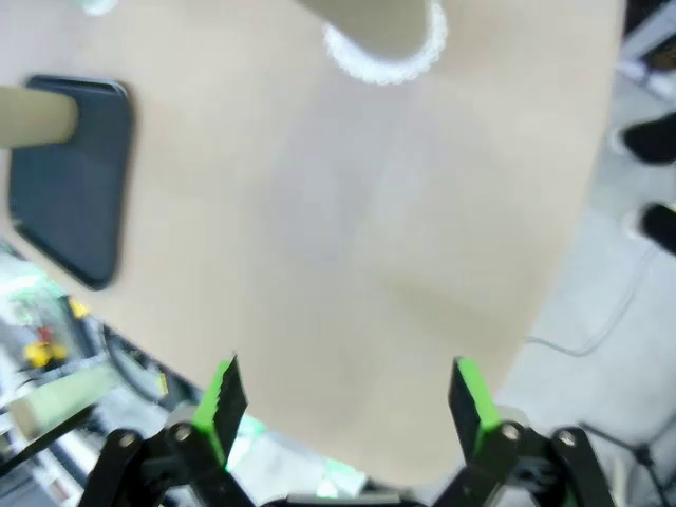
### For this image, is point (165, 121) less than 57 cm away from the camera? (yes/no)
Yes

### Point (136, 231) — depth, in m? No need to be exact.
Approximately 0.39 m.

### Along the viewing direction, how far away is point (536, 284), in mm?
Its depth is about 278 mm.

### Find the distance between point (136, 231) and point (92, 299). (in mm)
Roughly 147 mm in a straight line.

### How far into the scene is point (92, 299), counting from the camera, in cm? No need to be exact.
That's 45 cm.

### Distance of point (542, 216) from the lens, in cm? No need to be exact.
Point (542, 216) sits about 27 cm away.

